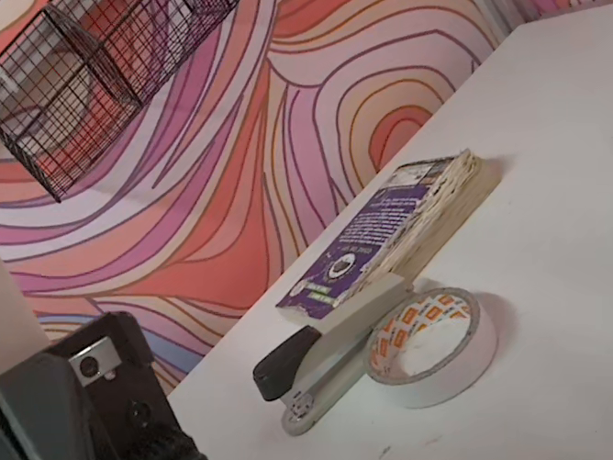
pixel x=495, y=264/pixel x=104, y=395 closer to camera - Pixel x=104, y=395.
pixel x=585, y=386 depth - 40 centimeters.
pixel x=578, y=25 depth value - 76 centimeters.
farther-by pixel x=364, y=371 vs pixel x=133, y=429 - 34 centimeters.
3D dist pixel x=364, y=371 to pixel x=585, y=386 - 17 centimeters.
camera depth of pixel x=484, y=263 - 54 centimeters.
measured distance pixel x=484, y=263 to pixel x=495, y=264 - 1 centimeter.
